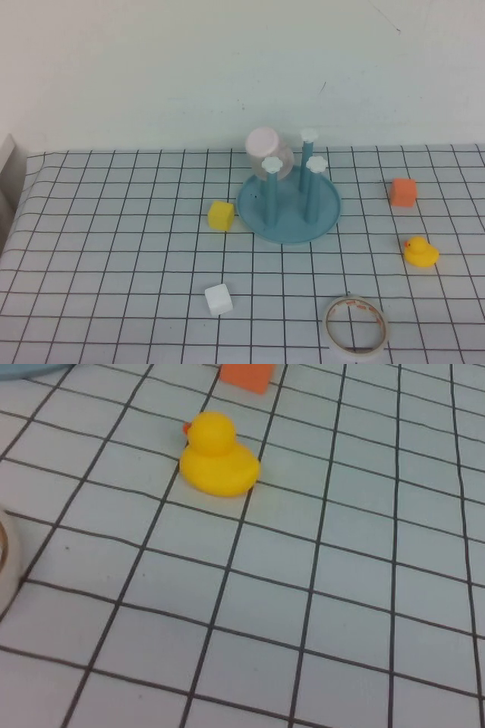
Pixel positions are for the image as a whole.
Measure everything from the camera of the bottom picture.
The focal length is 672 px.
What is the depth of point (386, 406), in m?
0.54
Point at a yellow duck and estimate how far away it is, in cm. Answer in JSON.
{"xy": [217, 458], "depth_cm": 40.4}
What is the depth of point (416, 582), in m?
0.40
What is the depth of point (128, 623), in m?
0.33
